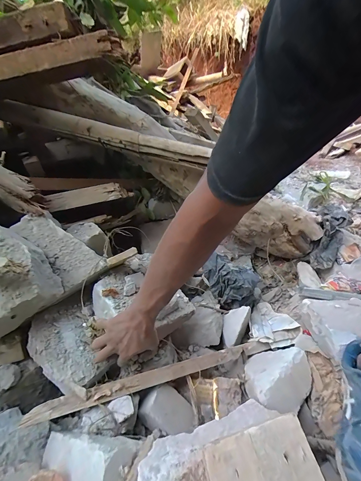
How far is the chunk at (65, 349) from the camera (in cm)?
50.9
